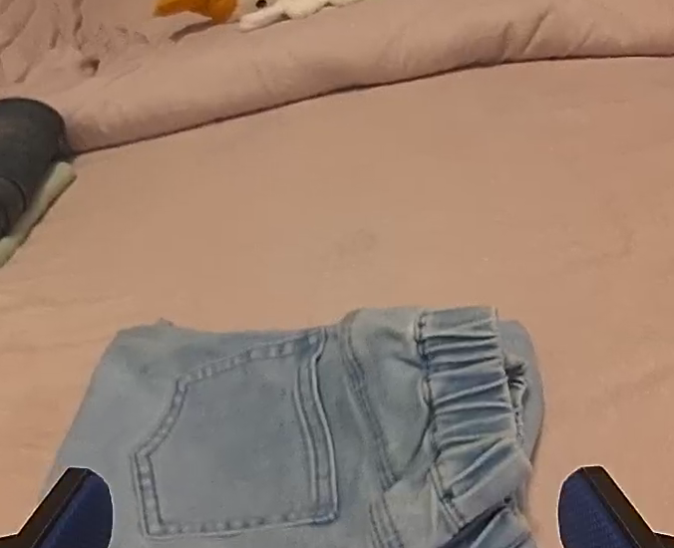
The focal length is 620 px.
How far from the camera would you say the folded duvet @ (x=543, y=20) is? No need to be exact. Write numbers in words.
sixty centimetres
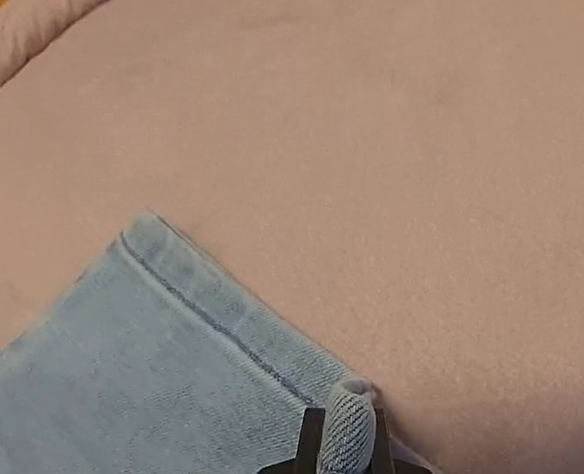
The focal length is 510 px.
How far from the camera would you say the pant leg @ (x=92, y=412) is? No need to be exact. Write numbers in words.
fourteen centimetres
